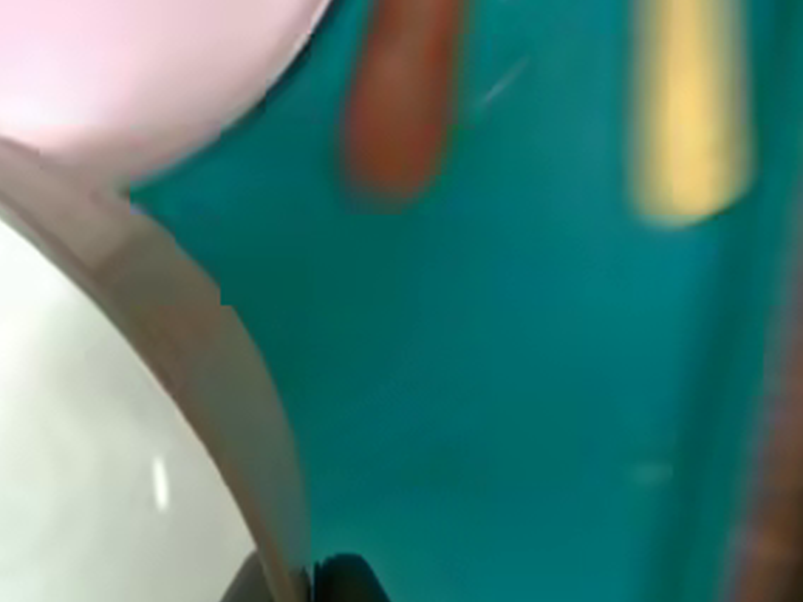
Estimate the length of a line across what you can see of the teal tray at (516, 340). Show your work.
True size ≈ 15.0 cm
Opposite edges: (189, 164), (784, 288)
Apparent size = sqrt((784 - 189)^2 + (288 - 164)^2) = 608 px
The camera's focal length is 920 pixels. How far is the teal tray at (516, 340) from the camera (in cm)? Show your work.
Depth = focal length * true size / apparent size = 920 * 15.0 / 608 = 22.7 cm
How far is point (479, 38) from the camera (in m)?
0.23
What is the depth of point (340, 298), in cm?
24.3
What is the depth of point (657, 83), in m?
0.22
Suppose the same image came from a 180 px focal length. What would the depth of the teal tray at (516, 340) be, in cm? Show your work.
Depth = focal length * true size / apparent size = 180 * 15.0 / 608 = 4.4 cm
